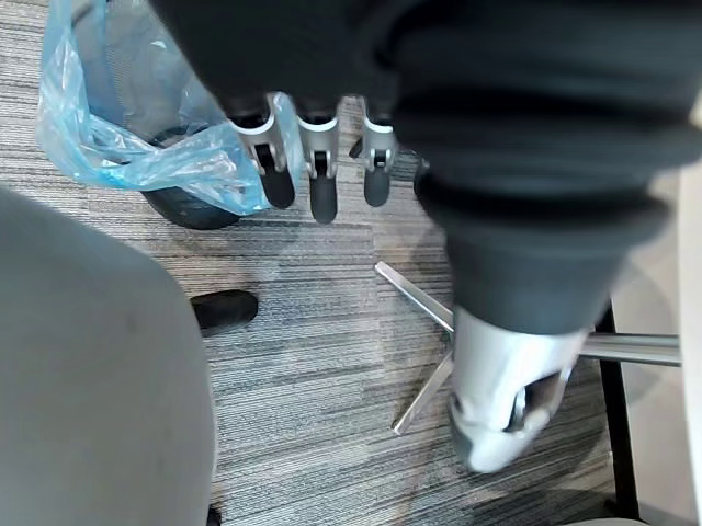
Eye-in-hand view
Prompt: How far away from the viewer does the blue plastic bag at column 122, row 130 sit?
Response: The camera is 0.276 m from the blue plastic bag at column 122, row 130.

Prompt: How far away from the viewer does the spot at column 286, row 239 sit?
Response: The camera is 0.616 m from the spot at column 286, row 239.

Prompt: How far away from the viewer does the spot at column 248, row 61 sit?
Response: The camera is 0.064 m from the spot at column 248, row 61.

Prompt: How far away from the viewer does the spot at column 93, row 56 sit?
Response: The camera is 0.341 m from the spot at column 93, row 56.

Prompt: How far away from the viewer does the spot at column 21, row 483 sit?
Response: The camera is 0.080 m from the spot at column 21, row 483.

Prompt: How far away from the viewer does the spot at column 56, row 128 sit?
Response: The camera is 0.257 m from the spot at column 56, row 128.

